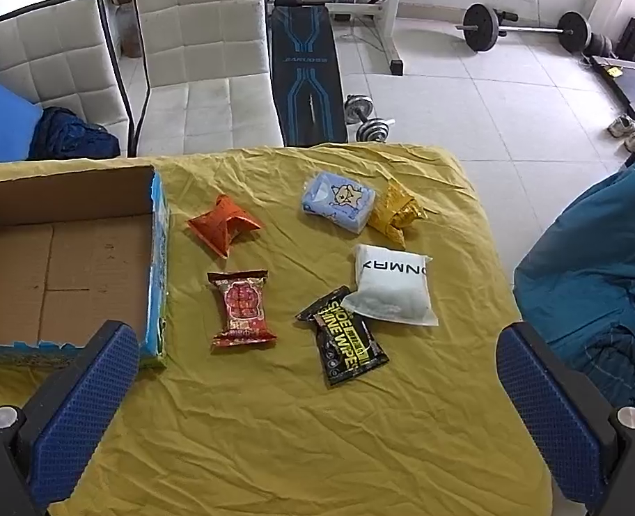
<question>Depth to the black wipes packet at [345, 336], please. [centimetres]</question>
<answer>56.7cm from the camera.</answer>
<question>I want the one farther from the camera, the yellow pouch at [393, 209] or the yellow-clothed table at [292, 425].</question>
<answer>The yellow pouch is further.</answer>
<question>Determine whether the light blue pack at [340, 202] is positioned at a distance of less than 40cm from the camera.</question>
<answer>no</answer>
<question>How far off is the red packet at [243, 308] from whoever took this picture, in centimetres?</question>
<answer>Looks like 57.9cm.</answer>
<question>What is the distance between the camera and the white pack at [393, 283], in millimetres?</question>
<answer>It's roughly 565mm from the lens.</answer>
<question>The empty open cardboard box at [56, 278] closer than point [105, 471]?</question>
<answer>no</answer>
